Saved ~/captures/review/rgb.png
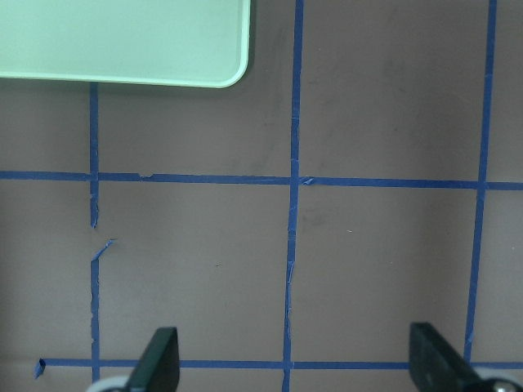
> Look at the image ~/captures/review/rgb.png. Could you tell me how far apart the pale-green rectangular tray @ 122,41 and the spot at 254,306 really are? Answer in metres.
Somewhere around 0.357 meters.
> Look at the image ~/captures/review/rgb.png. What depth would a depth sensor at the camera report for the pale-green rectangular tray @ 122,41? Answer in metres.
The depth is 0.442 meters.
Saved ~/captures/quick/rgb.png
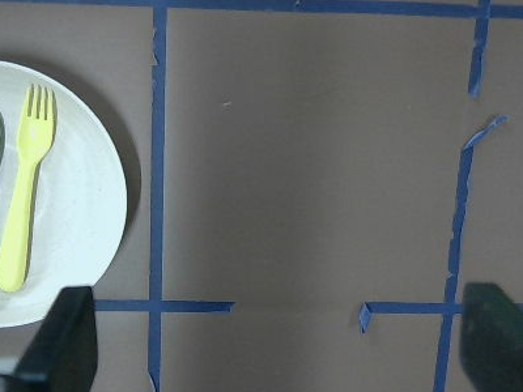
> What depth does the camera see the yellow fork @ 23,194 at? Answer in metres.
Maybe 0.444 meters.
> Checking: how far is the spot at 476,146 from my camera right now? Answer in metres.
Somewhere near 0.479 meters.
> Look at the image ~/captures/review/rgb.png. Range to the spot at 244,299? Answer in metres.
About 0.479 meters from the camera.
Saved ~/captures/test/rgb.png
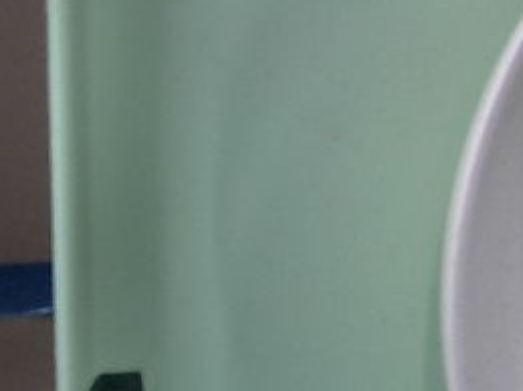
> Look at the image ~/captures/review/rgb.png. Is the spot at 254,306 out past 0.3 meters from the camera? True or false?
True
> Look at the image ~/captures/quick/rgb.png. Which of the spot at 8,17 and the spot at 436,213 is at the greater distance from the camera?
I think the spot at 436,213.
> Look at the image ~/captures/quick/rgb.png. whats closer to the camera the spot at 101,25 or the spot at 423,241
Closer: the spot at 101,25
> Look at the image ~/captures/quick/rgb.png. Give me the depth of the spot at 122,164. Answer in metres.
The depth is 0.459 meters.
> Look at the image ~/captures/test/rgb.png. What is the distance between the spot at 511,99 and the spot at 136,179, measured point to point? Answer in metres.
It's about 0.078 meters.
